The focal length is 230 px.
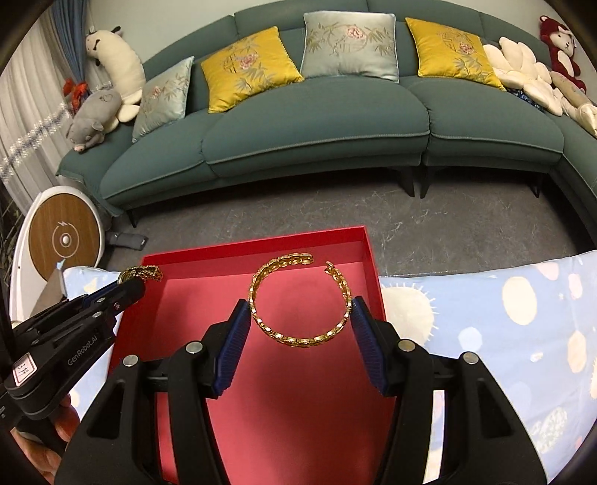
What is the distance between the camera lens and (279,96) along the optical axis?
69.1cm

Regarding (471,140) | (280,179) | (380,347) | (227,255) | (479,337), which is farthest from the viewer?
(280,179)

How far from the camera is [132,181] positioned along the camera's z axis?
74.4 cm

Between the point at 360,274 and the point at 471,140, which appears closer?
the point at 360,274

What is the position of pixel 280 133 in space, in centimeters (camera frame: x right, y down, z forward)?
(-5.2, -30.4, 59.2)

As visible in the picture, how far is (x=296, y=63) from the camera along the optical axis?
79.2 centimetres

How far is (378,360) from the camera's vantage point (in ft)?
0.23

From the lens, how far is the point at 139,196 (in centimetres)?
79.8

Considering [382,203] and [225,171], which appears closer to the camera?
[225,171]

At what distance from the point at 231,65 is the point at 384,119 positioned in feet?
2.37

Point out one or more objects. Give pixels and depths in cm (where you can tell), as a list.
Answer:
- watch (144, 272): 16.0 cm
- gold chain bracelet (299, 338)

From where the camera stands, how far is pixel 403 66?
69.7 cm

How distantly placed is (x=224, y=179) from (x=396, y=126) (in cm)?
58.5

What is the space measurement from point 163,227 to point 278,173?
0.72 meters

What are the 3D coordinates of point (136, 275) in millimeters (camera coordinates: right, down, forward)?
(-135, 27, 155)

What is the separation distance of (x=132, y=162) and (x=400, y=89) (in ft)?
3.51

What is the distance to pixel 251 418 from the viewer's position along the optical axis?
14.2cm

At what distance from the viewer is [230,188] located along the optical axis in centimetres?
108.5
